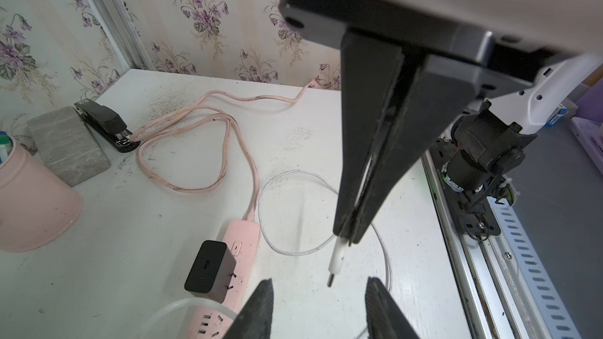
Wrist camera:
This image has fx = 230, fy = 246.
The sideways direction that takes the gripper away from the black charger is right.
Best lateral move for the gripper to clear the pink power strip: right.
